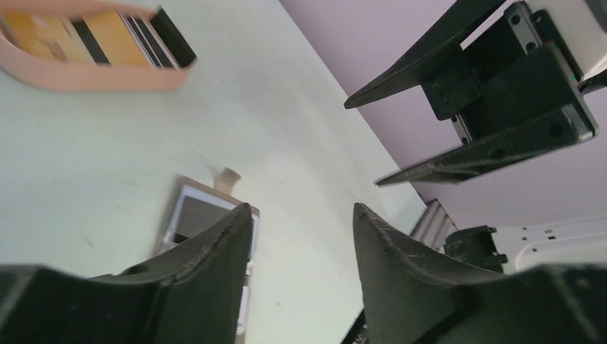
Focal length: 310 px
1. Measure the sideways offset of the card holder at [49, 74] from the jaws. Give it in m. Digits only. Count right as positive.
-0.231
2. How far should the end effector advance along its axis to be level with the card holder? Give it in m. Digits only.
0.166
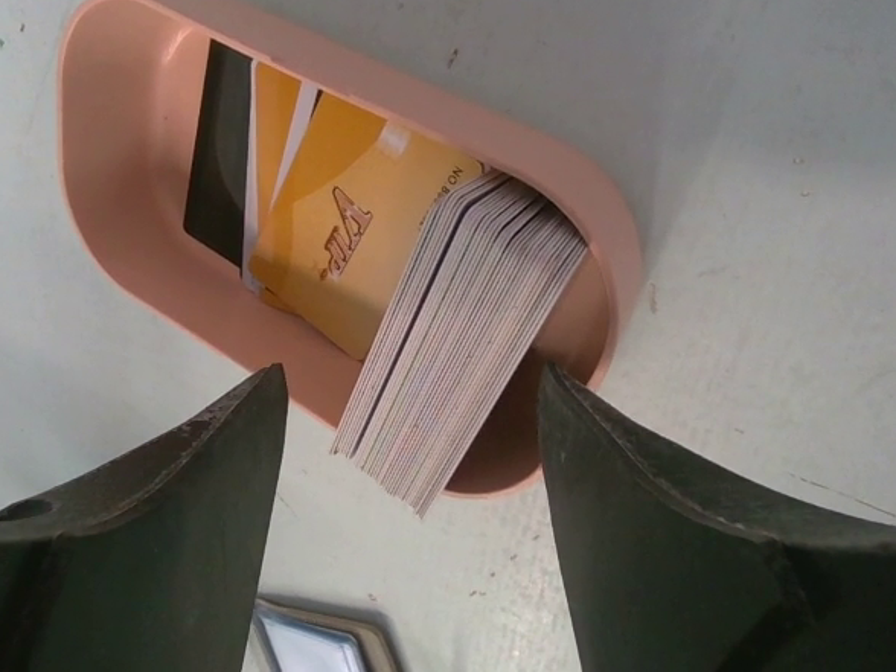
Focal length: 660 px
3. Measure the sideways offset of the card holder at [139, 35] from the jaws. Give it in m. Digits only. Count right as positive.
-0.090
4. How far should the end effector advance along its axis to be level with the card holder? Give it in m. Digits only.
0.124
